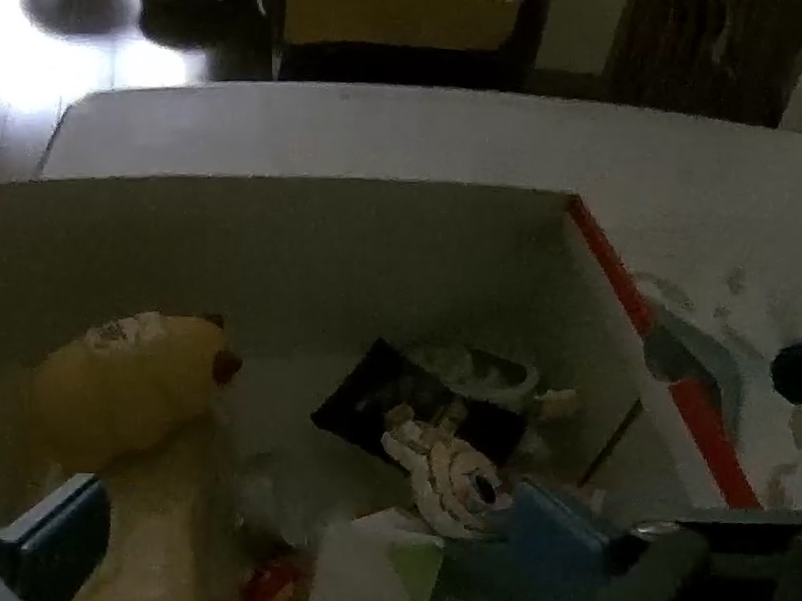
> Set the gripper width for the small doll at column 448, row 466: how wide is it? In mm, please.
Roughly 28mm.
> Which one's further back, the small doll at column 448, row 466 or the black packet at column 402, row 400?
The black packet.
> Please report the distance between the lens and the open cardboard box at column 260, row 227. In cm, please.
The open cardboard box at column 260, row 227 sits about 31.8cm away.
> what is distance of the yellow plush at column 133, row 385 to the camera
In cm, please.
It's about 25.4cm away.
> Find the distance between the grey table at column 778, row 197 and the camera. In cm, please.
58.7cm from the camera.
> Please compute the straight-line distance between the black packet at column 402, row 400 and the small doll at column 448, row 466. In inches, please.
That's roughly 2.1in.
